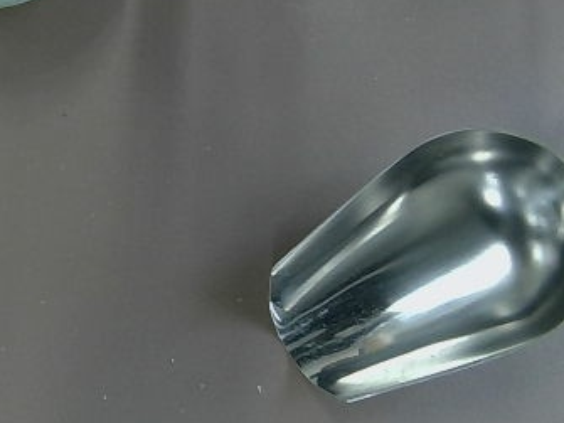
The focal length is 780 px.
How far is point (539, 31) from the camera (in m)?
0.39
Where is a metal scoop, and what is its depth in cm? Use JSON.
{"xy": [463, 253], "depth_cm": 35.0}
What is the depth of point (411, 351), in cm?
35.3
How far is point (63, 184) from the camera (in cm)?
40.0
